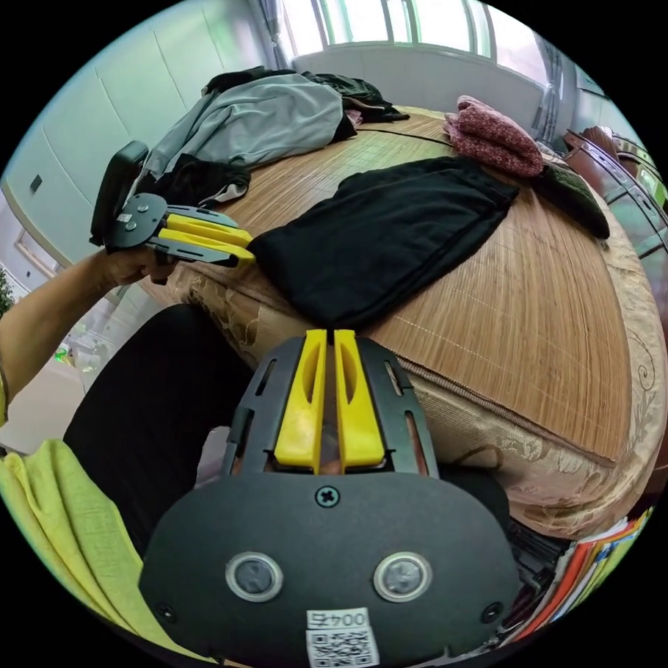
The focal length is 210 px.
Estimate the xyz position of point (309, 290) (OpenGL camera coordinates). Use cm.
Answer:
(-2.5, 4.4, -20.3)

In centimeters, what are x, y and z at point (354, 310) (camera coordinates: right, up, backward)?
(2.0, 2.2, -19.1)

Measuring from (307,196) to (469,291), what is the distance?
308 mm

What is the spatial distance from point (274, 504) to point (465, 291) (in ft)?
0.830

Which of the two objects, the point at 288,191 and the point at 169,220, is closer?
the point at 169,220

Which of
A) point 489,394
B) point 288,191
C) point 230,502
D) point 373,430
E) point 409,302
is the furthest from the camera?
point 288,191

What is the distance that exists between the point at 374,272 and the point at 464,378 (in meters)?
0.138

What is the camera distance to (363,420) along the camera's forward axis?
0.229 ft

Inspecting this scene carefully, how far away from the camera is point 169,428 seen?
7.71 inches

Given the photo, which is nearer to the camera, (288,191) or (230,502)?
(230,502)

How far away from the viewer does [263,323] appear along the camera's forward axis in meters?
0.228

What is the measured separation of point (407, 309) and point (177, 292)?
380mm

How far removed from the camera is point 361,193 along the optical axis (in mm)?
267

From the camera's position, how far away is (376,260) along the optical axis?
8.49 inches

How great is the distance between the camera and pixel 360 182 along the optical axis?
288mm

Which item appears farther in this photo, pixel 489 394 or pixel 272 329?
pixel 272 329

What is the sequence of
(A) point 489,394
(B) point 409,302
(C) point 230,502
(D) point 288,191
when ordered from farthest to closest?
(D) point 288,191, (B) point 409,302, (A) point 489,394, (C) point 230,502

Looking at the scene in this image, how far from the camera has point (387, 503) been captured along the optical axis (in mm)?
41

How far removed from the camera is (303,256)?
0.223 meters

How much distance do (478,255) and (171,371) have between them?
1.449 feet

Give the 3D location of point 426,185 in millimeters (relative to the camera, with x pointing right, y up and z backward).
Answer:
(162, 260, -283)

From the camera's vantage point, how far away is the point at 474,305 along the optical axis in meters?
0.197

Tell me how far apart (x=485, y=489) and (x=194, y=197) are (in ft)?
2.324
